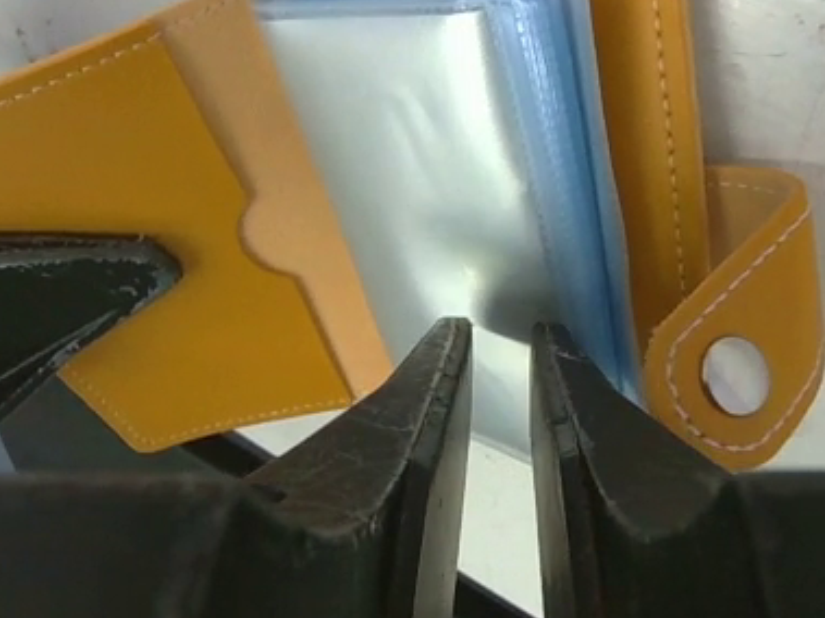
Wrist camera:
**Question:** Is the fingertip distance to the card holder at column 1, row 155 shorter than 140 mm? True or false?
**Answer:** true

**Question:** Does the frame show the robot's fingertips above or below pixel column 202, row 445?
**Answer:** above

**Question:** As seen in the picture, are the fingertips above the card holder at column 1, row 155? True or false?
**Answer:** false

